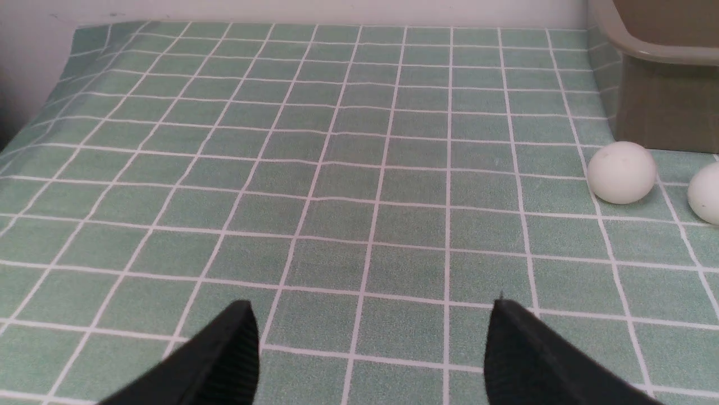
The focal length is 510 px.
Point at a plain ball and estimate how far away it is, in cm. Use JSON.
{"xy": [622, 165], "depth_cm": 31.6}
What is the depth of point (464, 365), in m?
0.250
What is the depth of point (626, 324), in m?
0.265
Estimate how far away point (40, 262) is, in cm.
30.6
